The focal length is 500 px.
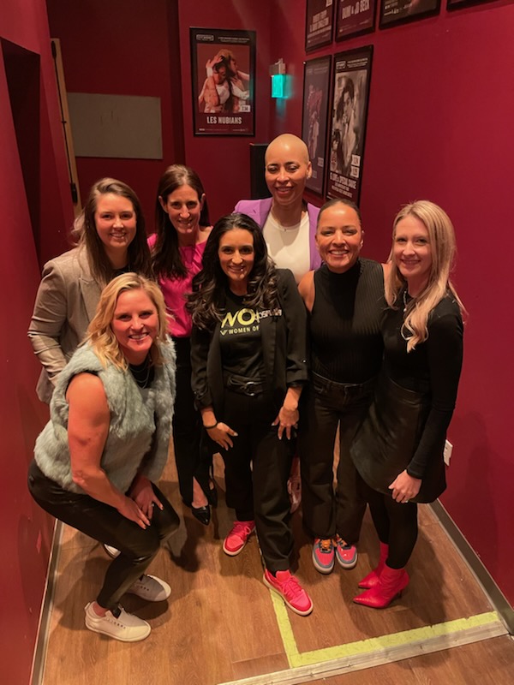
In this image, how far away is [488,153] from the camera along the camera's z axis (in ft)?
6.16

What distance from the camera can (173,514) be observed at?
6.31 feet

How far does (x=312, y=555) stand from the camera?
230cm

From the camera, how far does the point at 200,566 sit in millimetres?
2250

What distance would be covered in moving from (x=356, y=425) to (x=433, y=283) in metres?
0.71

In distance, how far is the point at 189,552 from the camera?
2.32m

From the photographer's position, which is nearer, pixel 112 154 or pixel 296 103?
pixel 296 103

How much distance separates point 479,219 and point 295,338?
2.85 ft

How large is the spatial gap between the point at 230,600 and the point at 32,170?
8.67 feet

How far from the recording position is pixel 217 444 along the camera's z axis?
2.19 metres

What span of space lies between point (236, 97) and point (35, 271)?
320 centimetres

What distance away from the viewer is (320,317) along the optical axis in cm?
183

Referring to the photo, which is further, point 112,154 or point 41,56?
point 112,154

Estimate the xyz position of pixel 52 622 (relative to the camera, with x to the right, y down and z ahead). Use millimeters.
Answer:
(-810, 1112, 1986)

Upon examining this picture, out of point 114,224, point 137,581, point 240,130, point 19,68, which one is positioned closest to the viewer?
point 114,224

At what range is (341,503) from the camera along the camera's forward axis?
2.16 metres

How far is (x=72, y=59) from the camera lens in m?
4.68

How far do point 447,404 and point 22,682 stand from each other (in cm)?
160

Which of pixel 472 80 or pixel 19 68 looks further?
pixel 19 68

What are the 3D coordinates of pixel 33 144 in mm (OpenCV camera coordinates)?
(-1336, -1188, 3002)

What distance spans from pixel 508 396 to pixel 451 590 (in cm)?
90

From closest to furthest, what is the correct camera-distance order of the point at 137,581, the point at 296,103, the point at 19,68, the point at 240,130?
the point at 137,581
the point at 19,68
the point at 296,103
the point at 240,130

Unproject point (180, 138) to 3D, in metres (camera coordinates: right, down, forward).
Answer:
(-0.79, -2.09, 5.13)
